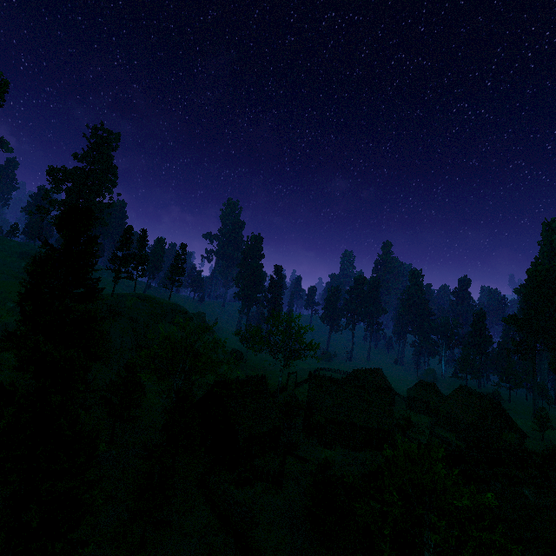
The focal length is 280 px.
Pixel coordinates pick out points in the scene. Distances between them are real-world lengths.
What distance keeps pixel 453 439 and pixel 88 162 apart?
101863 millimetres

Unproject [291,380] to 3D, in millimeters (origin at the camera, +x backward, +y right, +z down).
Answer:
(-68250, 3306, 25061)

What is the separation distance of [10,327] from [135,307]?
2071 cm

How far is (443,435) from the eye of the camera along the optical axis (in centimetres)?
4931

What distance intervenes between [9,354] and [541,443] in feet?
298

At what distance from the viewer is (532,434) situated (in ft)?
182

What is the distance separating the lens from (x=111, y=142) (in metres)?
71.4

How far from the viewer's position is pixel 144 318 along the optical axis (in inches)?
2411

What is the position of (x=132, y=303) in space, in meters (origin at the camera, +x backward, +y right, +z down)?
(-63.69, -33.34, 5.87)

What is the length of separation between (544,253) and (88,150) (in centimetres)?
12613

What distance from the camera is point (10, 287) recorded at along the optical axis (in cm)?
5619

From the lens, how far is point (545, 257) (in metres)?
79.6

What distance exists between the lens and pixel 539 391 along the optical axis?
238 ft

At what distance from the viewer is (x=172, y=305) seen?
70.8m

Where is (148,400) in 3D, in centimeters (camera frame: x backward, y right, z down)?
(-4278, -1985, 1878)

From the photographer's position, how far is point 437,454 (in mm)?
18312
